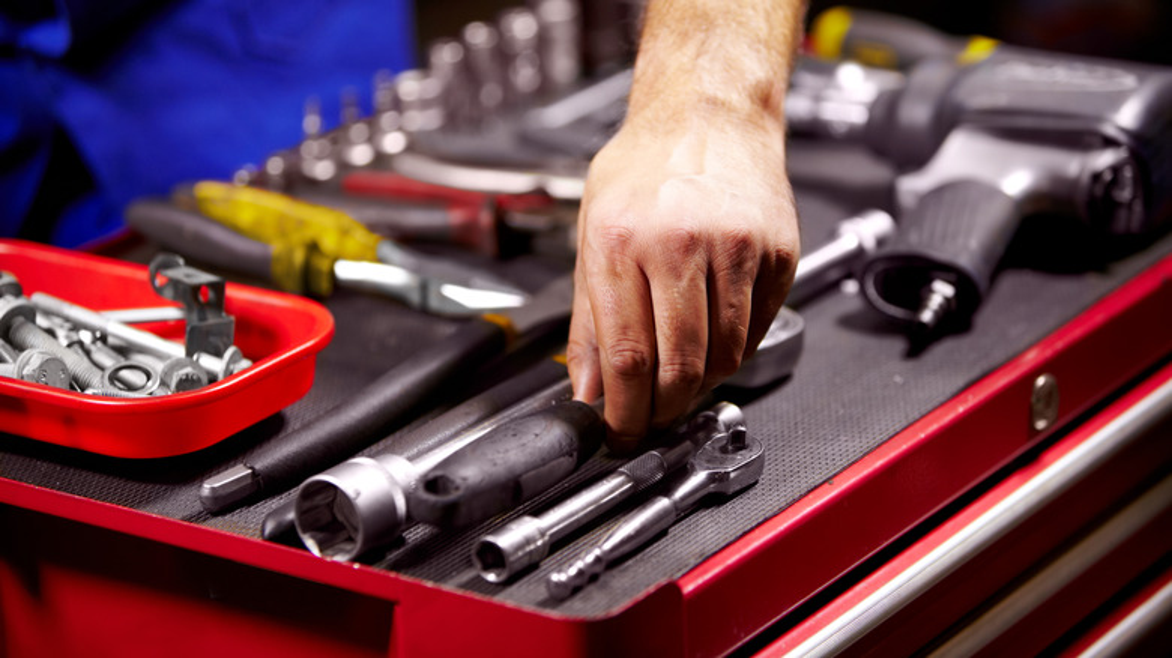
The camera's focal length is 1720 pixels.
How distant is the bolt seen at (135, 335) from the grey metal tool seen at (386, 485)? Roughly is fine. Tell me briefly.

Somewhere around 176 millimeters.

